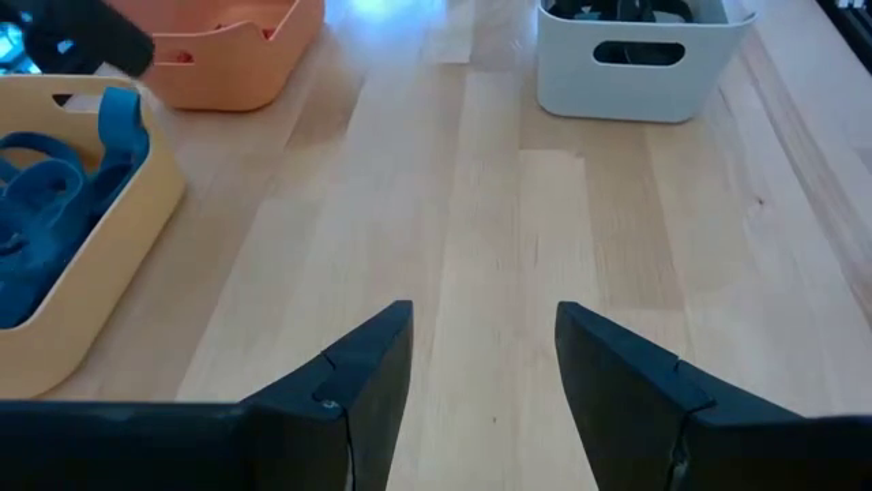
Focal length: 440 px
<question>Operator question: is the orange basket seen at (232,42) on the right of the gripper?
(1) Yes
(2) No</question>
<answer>(2)</answer>
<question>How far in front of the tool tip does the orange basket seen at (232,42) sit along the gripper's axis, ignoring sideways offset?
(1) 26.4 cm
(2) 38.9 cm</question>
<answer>(1)</answer>
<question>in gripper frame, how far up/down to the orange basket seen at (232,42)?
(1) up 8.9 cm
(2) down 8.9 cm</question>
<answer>(1)</answer>
